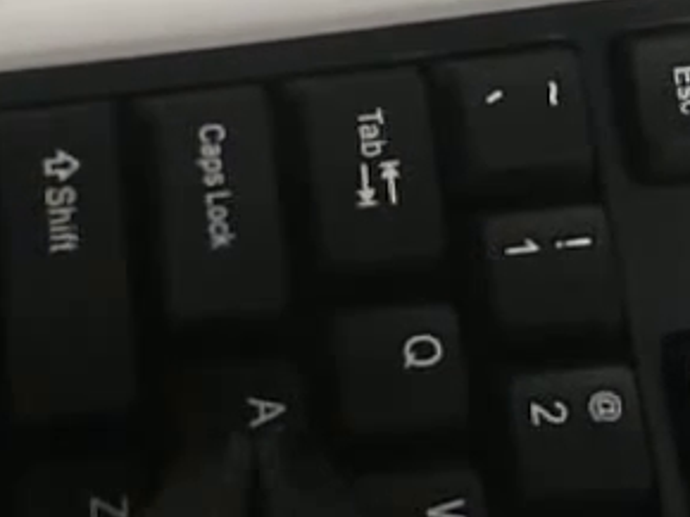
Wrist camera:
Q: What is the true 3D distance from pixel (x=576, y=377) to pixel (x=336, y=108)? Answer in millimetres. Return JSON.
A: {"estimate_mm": 42}
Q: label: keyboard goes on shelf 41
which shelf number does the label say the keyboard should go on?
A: the keyboard should go on shelf 41.
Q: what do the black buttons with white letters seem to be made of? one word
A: plastic
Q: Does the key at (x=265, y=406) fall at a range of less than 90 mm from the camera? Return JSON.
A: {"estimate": false}
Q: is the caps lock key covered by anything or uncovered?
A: uncovered
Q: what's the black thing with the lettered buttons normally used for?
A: typing on a computer
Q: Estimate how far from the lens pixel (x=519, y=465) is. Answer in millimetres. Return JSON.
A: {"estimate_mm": 135}
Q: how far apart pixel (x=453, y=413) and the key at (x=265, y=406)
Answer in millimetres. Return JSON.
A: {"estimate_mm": 21}
